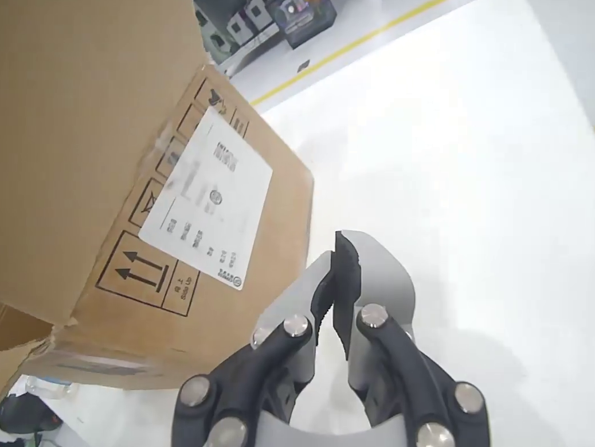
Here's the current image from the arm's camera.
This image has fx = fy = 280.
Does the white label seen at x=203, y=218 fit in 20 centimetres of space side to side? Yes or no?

yes

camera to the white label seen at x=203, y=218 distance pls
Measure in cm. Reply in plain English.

Around 18.2 centimetres.

